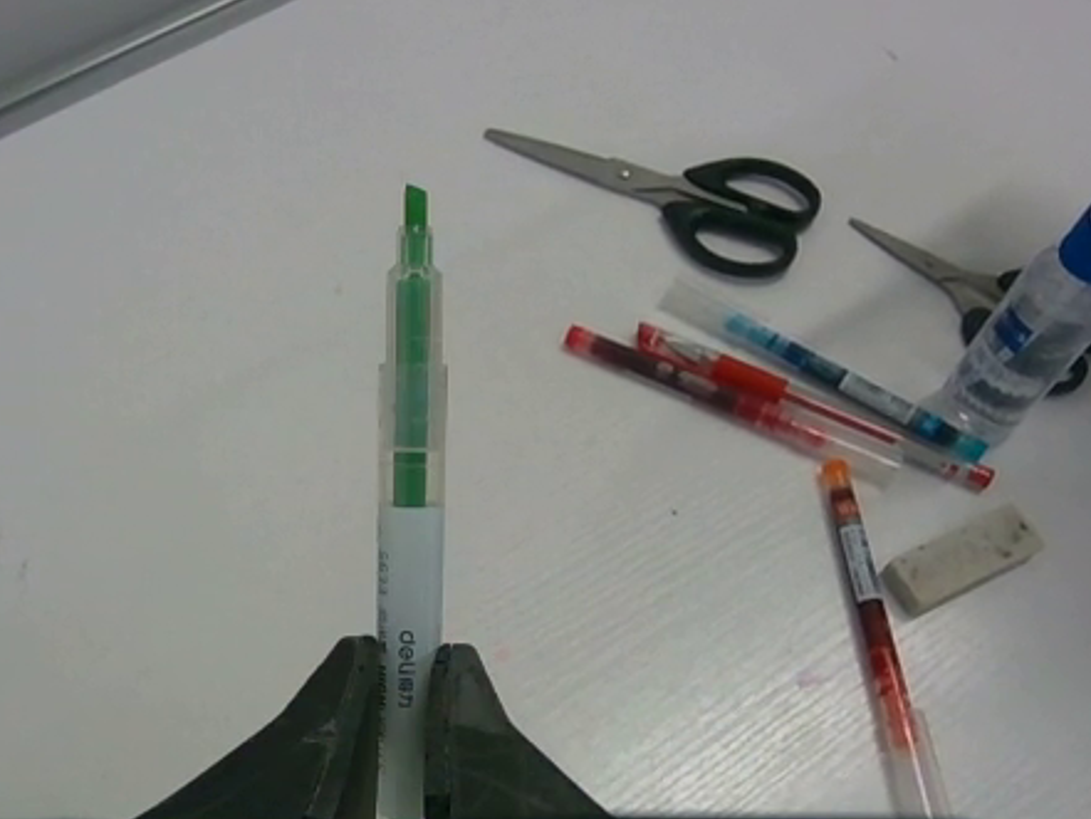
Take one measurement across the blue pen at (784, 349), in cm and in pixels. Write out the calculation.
True size ~ 14.0 cm
Edges: (669, 292), (986, 450)
Apparent size = sqrt((986 - 669)**2 + (450 - 292)**2) = 354 px
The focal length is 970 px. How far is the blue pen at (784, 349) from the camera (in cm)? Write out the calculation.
Depth = focal length * true size / apparent size = 970 * 14.0 / 354 = 38.4 cm
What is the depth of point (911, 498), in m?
0.366
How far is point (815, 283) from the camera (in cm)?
41.1
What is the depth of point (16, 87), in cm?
52.9
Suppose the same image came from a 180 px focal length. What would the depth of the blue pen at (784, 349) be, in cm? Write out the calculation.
Depth = focal length * true size / apparent size = 180 * 14.0 / 354 = 7.1 cm
